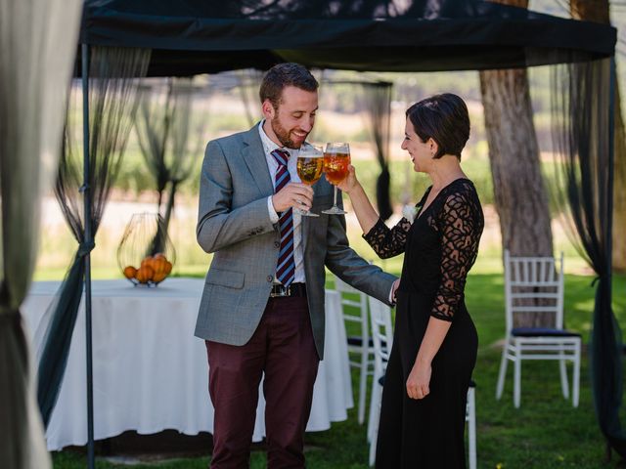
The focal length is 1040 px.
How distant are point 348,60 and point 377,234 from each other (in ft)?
9.03

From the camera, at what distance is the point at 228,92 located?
40.6 ft

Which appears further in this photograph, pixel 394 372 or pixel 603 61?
pixel 603 61

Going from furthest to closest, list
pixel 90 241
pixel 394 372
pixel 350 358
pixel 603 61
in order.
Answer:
1. pixel 350 358
2. pixel 603 61
3. pixel 90 241
4. pixel 394 372

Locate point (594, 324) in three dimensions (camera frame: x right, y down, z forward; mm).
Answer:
(1503, 484, 5566)

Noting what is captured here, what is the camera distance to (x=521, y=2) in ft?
28.9

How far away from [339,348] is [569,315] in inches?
260

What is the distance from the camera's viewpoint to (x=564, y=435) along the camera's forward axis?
6.13 m

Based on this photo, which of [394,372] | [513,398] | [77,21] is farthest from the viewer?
[513,398]

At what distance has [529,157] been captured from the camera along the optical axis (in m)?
8.67

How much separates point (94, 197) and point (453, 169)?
1960 millimetres

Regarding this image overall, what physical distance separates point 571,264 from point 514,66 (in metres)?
11.1

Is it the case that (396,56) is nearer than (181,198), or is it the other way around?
(396,56)

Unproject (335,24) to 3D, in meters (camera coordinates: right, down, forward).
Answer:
(0.10, -0.94, 4.65)

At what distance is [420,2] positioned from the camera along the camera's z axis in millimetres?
5133

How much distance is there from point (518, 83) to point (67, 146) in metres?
4.86

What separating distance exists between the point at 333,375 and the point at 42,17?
3485 mm

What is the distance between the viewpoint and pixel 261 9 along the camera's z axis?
4789mm

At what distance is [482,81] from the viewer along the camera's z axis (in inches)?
344

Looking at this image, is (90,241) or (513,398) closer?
(90,241)

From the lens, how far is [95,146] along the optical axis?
183 inches

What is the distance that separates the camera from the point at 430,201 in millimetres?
3314

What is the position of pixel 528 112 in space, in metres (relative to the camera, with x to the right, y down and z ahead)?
(1.80, -1.02, 8.69)
